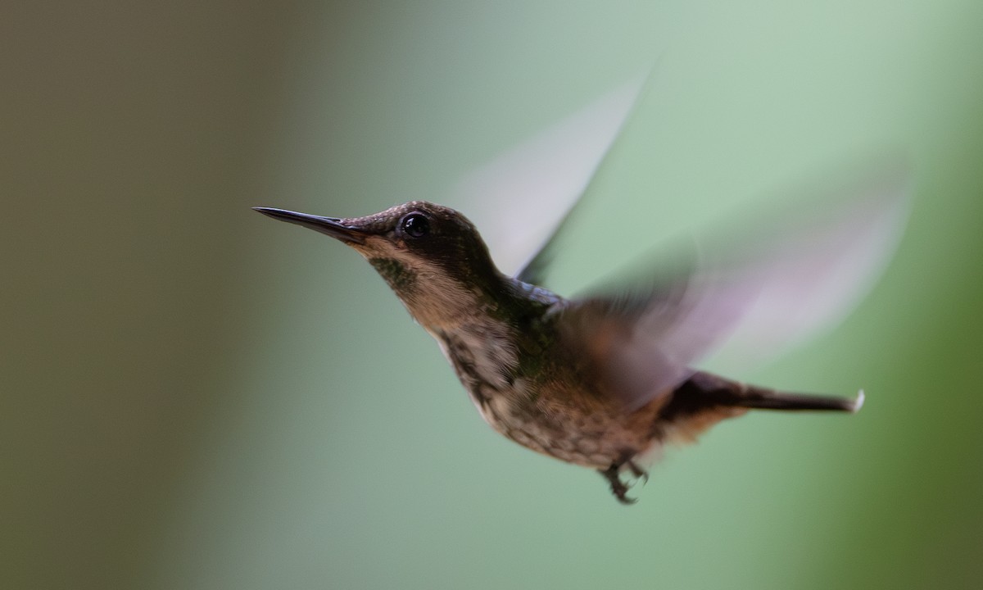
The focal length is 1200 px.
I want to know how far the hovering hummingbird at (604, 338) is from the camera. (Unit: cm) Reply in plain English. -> The hovering hummingbird at (604, 338) sits about 14.5 cm away.
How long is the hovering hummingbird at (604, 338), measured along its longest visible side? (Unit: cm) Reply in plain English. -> Roughly 7.6 cm.
